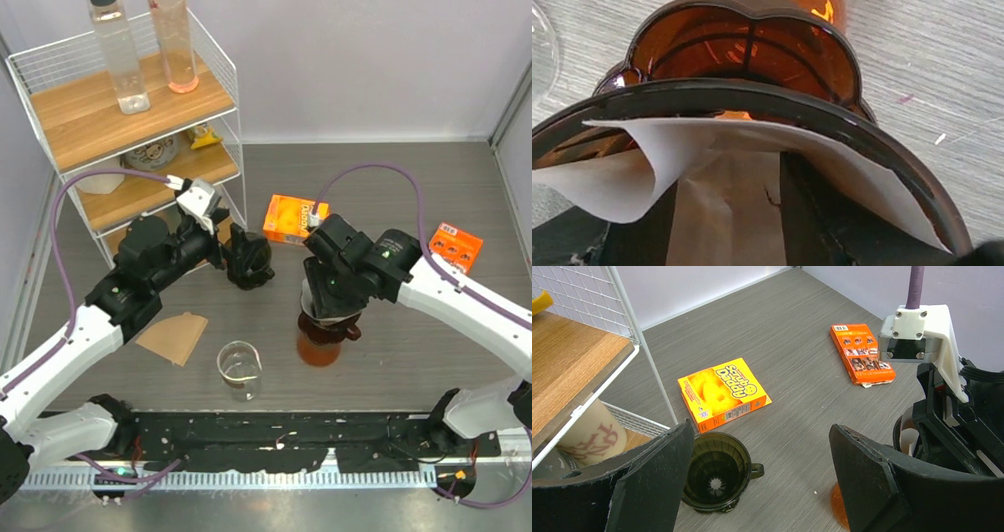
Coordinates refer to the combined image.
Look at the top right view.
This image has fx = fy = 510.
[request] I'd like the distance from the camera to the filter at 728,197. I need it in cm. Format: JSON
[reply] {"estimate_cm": 13.1}
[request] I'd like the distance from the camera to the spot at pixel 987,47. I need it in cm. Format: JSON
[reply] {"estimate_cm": 28.9}
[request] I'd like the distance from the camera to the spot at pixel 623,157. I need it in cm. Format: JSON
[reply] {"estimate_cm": 9.4}
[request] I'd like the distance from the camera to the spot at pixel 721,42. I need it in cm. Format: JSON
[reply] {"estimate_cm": 12.4}
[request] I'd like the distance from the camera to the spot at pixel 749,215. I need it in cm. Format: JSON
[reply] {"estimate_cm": 13.2}
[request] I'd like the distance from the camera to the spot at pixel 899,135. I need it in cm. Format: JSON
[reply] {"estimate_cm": 32.1}
